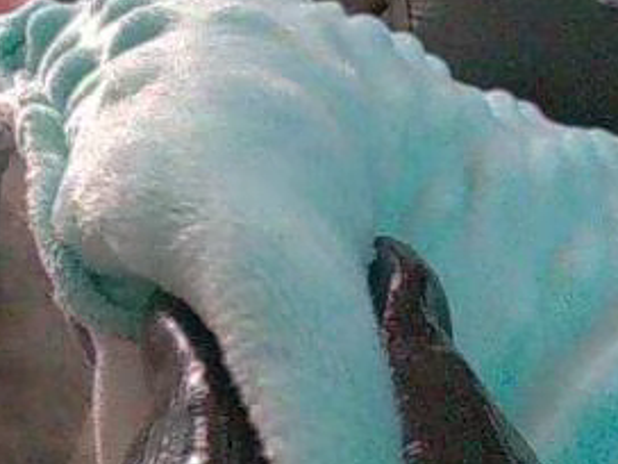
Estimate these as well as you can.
Q1. How much farther into the scene does the surface at (582, 458) lie than the surface at (316, 351)? [inches]
A1. 1.9

Q2. Which is at less depth: the surface at (600, 221) or the surface at (464, 421)?
A2. surface at (464, 421)

Q3. What's the z-distance of the surface at (451, 453) from the camera? [inches]
A3. 2.6

Q4. which one is more distant the surface at (323, 62) or the surface at (555, 224)
A4. surface at (555, 224)

